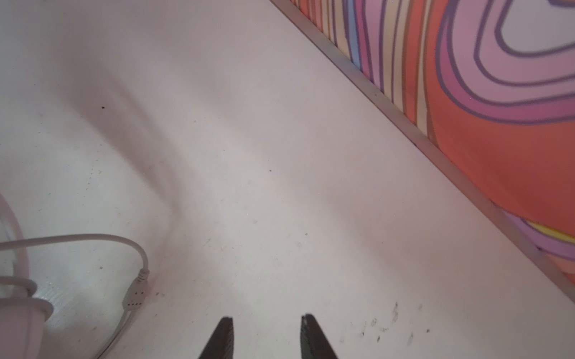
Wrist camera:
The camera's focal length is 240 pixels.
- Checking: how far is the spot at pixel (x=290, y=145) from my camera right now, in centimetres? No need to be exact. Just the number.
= 27
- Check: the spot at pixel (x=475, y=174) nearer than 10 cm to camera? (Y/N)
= N.
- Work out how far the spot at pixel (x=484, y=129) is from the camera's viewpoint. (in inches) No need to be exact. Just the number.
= 11
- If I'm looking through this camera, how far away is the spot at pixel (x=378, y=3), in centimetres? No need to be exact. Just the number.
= 27
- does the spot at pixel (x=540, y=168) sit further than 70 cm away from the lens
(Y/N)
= N.
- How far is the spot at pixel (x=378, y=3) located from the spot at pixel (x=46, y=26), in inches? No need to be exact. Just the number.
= 14
